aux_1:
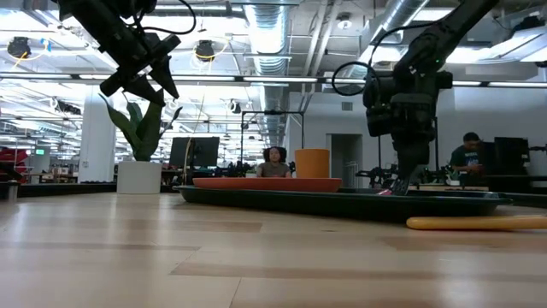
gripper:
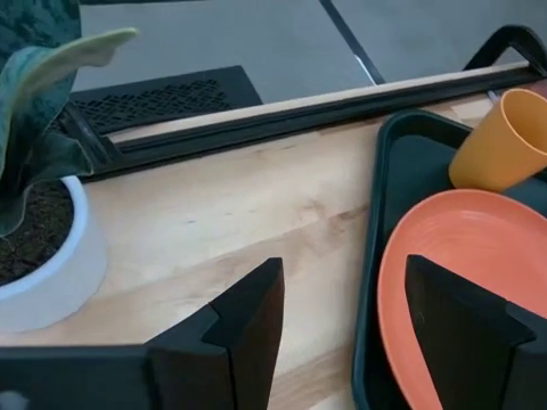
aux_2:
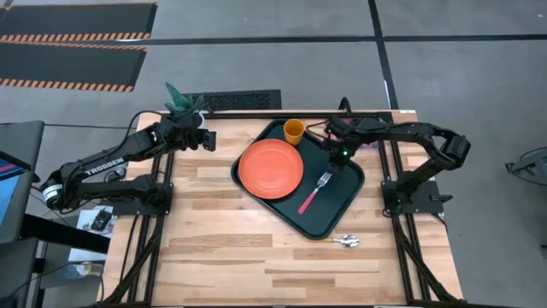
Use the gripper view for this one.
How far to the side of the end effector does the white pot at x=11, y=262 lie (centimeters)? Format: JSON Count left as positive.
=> {"left_cm": 16.5}
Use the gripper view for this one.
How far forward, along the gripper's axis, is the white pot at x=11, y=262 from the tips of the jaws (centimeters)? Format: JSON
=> {"estimate_cm": 7.1}
